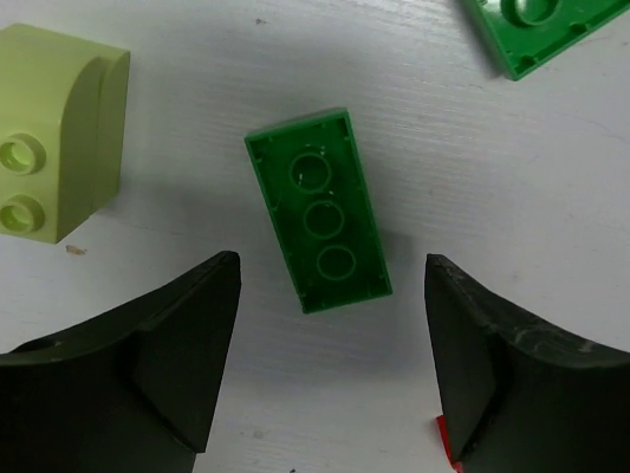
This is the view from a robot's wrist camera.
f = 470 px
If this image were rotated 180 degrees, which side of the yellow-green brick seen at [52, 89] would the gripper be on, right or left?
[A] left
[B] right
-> [A] left
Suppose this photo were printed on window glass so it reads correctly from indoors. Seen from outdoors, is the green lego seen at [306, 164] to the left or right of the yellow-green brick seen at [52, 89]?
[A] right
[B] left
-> [B] left
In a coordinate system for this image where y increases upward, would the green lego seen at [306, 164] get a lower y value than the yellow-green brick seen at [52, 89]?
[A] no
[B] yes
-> [B] yes
